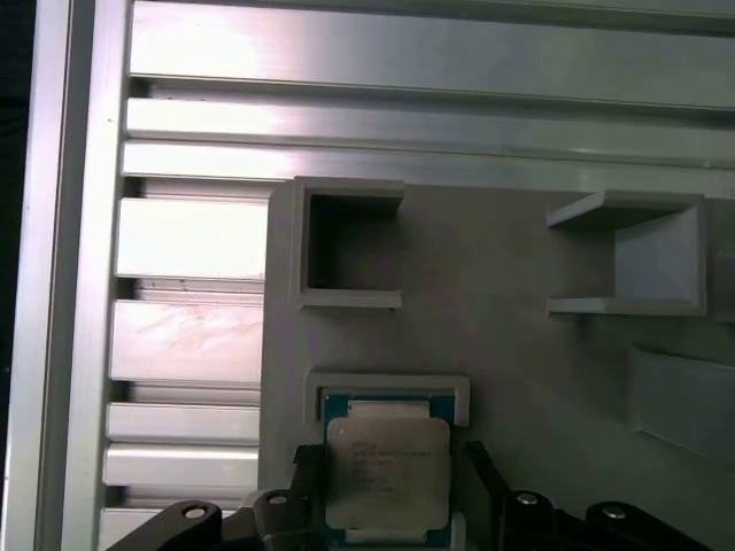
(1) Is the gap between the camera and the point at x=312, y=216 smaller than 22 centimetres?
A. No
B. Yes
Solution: B
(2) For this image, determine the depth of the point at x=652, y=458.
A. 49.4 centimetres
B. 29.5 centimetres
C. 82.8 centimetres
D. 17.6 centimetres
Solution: D
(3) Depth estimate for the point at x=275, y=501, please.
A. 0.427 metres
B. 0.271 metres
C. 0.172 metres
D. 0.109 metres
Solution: D
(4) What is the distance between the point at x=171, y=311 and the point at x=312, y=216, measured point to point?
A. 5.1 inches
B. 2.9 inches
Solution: B
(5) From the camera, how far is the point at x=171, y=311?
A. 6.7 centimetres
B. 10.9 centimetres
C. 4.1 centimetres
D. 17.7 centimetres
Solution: D
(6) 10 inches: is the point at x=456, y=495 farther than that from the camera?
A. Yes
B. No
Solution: B
